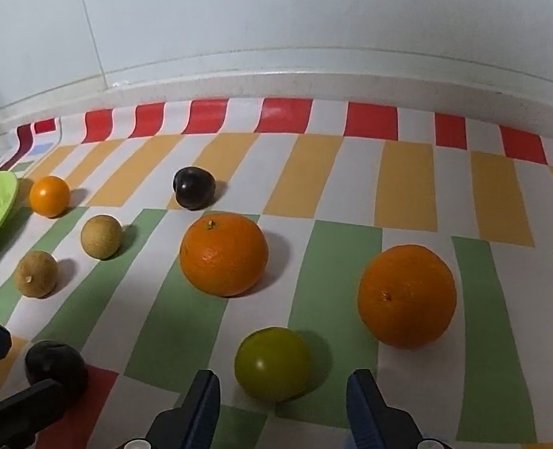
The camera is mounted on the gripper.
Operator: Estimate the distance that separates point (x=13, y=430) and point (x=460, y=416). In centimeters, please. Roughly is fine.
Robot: 16 cm
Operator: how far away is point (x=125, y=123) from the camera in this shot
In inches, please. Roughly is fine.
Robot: 14 in
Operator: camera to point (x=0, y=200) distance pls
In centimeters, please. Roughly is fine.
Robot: 27 cm
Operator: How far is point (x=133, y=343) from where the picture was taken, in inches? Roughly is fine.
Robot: 6 in
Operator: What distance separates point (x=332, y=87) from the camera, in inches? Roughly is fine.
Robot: 12 in
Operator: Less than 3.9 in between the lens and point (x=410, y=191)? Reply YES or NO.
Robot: NO
